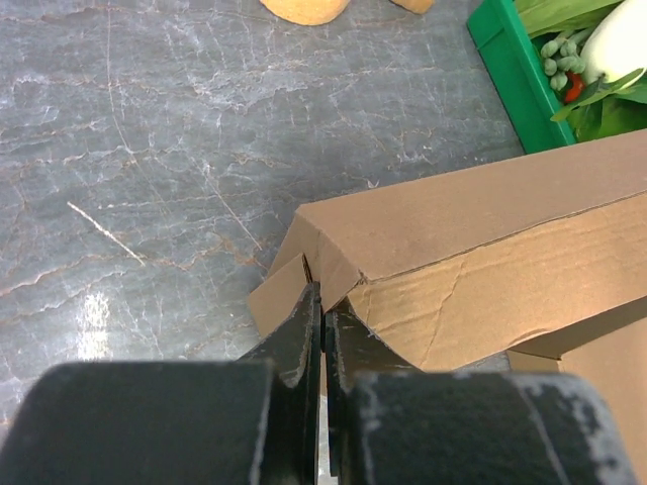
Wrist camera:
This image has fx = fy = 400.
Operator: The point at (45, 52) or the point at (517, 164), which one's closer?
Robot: the point at (517, 164)
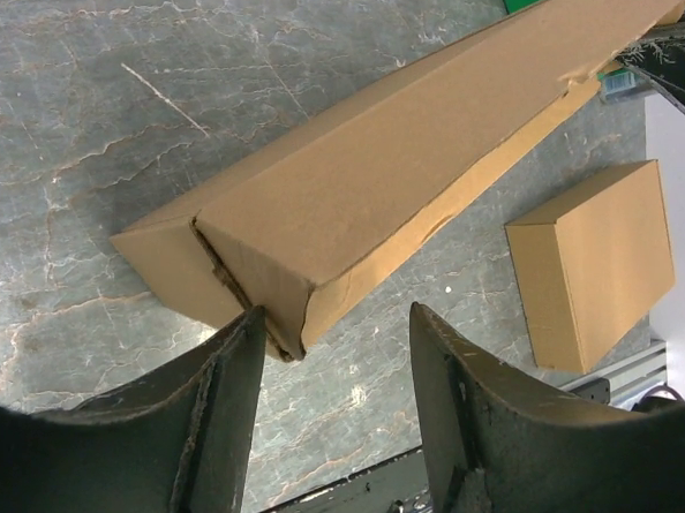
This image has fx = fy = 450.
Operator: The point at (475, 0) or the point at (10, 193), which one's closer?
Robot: the point at (10, 193)
